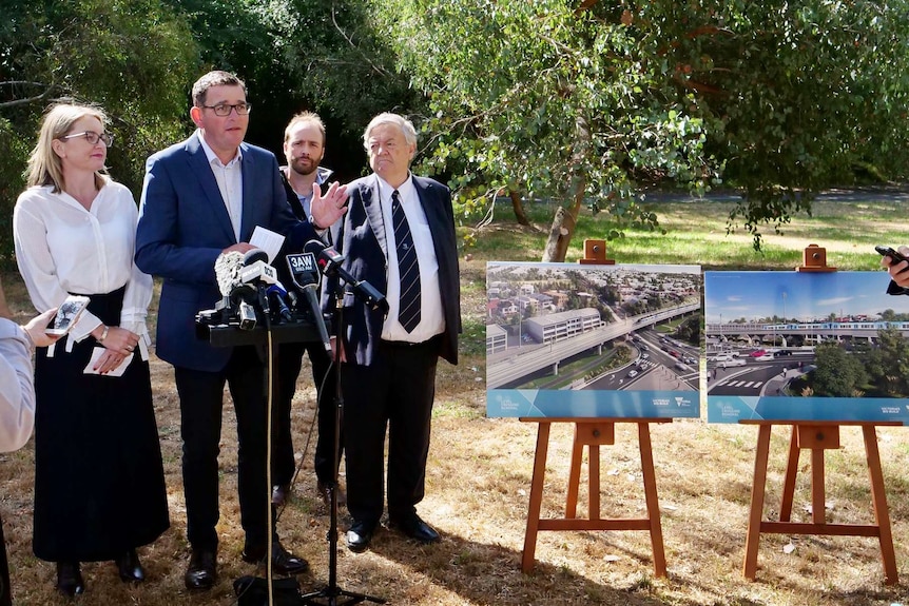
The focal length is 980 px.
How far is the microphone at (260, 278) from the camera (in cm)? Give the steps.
Edges: (253, 249), (267, 308)
Physical size parallel to the image plane: about 19.0 cm
Size in the image = sqrt((267 - 253)^2 + (308 - 249)^2) = 61 px
Depth = focal length * physical size / size in the image = 980 * 19.0 / 61 = 305.2 cm
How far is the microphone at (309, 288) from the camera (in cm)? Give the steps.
Edges: (296, 254), (329, 352)
Physical size parallel to the image plane: about 34.2 cm
Size in the image = sqrt((329 - 296)^2 + (352 - 254)^2) = 103 px
Depth = focal length * physical size / size in the image = 980 * 34.2 / 103 = 325.4 cm
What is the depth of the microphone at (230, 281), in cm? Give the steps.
Edges: (239, 251), (241, 327)
Physical size parallel to the image plane: about 23.9 cm
Size in the image = sqrt((241 - 239)^2 + (327 - 251)^2) = 76 px
Depth = focal length * physical size / size in the image = 980 * 23.9 / 76 = 308.2 cm
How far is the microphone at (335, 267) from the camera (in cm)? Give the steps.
Edges: (308, 241), (384, 312)
Physical size parallel to the image plane: about 35.6 cm
Size in the image = sqrt((384 - 308)^2 + (312 - 241)^2) = 104 px
Depth = focal length * physical size / size in the image = 980 * 35.6 / 104 = 335.5 cm
